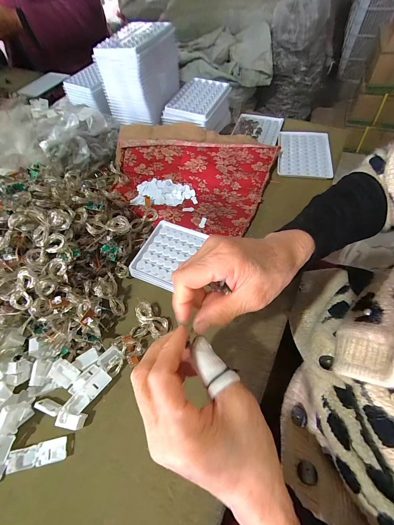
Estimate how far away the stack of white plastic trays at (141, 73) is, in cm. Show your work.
Endpoints: (136, 22), (136, 123)
True size: about 19.1 cm
Apparent size = 123 - 22 = 101 px
Focal length: about 230 px
Depth = focal length * true size / apparent size = 230 * 19.1 / 101 = 43.5 cm
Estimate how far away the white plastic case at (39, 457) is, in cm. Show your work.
Endpoints: (4, 464), (66, 448)
True size: about 6.5 cm
Apparent size = sqrt((66 - 4)^2 + (464 - 448)^2) = 64 px
Depth = focal length * true size / apparent size = 230 * 6.5 / 64 = 23.4 cm
